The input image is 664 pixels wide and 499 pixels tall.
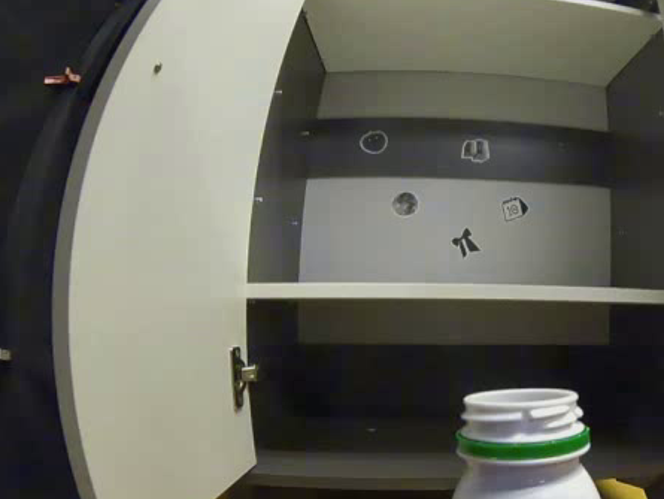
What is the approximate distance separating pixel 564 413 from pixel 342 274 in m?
0.658

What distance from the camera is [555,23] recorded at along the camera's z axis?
1.855 ft

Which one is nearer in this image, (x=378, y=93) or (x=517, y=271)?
(x=517, y=271)

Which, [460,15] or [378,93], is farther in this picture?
[378,93]

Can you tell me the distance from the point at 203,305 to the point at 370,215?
416 mm

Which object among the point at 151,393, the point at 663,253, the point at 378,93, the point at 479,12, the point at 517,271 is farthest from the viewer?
the point at 378,93

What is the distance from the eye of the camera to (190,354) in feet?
1.184

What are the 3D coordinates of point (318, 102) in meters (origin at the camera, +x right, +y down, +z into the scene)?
(-0.041, -0.282, 0.791)

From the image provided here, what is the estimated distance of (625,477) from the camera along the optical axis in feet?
1.169

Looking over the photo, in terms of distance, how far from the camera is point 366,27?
2.149 ft

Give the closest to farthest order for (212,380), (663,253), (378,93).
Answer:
(212,380) → (663,253) → (378,93)

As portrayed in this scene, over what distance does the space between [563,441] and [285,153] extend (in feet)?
1.956

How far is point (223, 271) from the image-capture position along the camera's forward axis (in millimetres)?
431

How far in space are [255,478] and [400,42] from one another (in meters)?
0.691

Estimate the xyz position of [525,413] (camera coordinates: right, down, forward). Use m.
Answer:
(0.045, 0.044, 0.100)

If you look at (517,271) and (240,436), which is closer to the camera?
(240,436)

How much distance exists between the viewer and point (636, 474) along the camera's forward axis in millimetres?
354

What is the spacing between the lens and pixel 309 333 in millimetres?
723

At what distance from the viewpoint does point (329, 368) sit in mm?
713

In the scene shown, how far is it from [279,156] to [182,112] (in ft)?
0.913

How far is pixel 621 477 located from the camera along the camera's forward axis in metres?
0.356

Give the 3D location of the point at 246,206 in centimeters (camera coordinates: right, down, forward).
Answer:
(-8.9, -5.0, 48.6)

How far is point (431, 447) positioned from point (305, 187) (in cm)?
47.8
